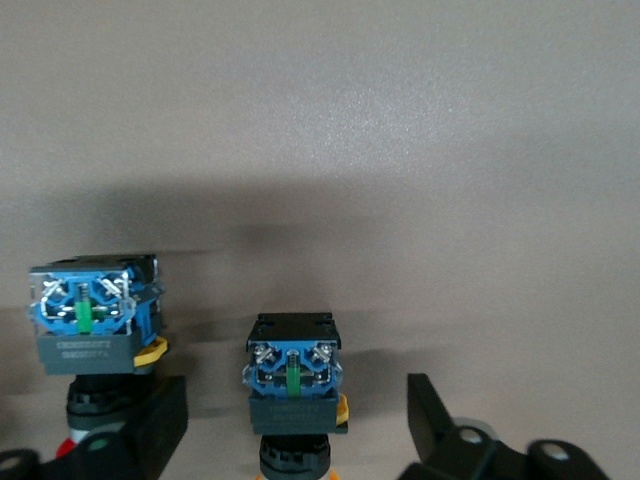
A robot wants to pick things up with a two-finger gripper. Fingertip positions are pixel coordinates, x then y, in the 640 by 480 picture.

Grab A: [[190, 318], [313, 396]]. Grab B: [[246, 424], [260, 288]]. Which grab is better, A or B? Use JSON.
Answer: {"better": "B", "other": "finger_hits_object"}

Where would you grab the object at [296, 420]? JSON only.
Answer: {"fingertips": [[224, 365], [363, 361]]}

